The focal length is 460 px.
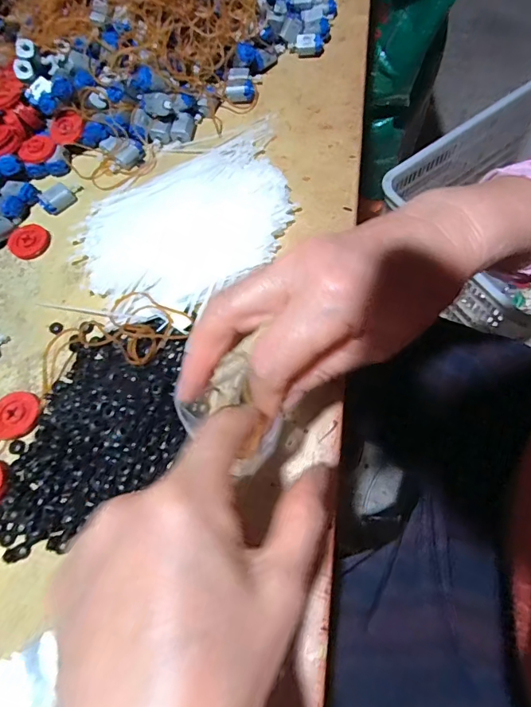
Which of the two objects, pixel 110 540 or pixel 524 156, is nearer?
pixel 110 540

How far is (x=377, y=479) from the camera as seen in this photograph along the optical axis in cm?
98.0

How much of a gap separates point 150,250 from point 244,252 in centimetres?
7.8

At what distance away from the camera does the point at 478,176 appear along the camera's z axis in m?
1.082

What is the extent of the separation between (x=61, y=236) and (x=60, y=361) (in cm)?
11.6

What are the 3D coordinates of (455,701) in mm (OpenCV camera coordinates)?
(137, 242, 348)

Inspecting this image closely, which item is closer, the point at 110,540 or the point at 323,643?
the point at 110,540

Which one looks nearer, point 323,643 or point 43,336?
point 323,643

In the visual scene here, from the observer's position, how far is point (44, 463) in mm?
328

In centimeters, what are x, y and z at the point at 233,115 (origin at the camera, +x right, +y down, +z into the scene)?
(-3.0, -23.5, 42.4)

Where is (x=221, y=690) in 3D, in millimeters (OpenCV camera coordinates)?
(-12, 100, 154)

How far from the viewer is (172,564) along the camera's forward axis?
16.2 centimetres

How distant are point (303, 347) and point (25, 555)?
0.815 feet

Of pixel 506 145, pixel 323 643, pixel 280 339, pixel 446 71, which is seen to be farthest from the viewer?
pixel 446 71

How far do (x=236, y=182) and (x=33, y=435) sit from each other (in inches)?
9.91

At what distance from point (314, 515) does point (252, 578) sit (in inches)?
1.51

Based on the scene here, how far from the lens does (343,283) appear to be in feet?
0.595

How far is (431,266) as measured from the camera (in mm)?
197

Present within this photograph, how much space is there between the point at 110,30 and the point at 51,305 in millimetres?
263

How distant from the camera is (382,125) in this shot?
785 mm

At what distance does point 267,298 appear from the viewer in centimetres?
19.9

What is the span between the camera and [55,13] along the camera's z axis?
1.371ft

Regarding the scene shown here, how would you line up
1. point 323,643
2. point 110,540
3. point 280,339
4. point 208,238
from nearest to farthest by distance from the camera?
point 110,540 → point 280,339 → point 323,643 → point 208,238
